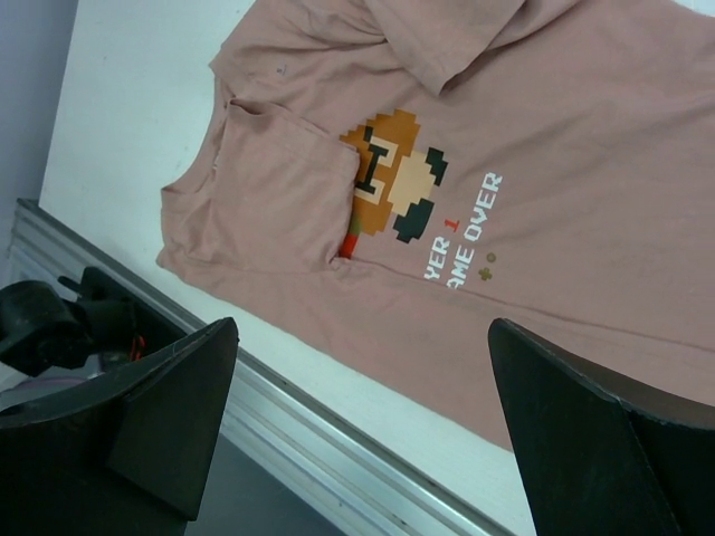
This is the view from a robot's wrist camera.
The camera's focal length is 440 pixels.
Is the closest approach of the TCP's axis to the fabric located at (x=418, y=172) within 4.7 cm?
Nope.
How much more forward travel do the fingers need to be level with the fabric (centimeters)? Reply in plain English.
Roughly 21.9 cm.
